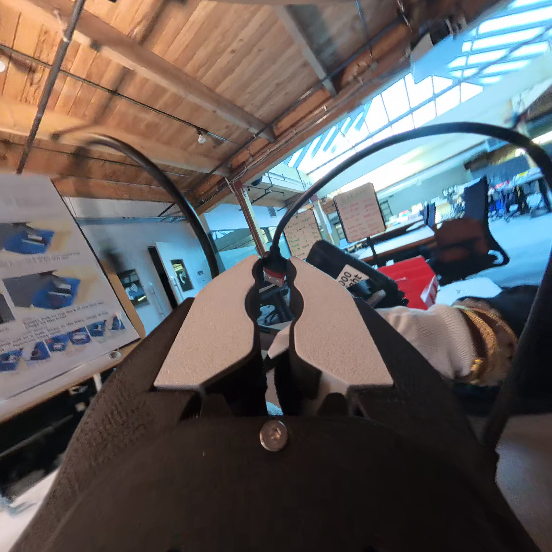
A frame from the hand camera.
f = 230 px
Q1. How much distance separates the camera from the point at 163,312? No need to be exact.
A1. approx. 489 cm

Q2. How much is the distance from the point at 296,235 to the black-and-red USB plug at 274,274? No need to be exact.
A2. approx. 155 cm

Q3. Range to the black-and-red USB plug at 274,274? No need to be exact.
A3. approx. 14 cm

Q4. Give the 3D distance separating the point at 441,39 and the point at 285,116. No need to be exact.
A4. approx. 237 cm

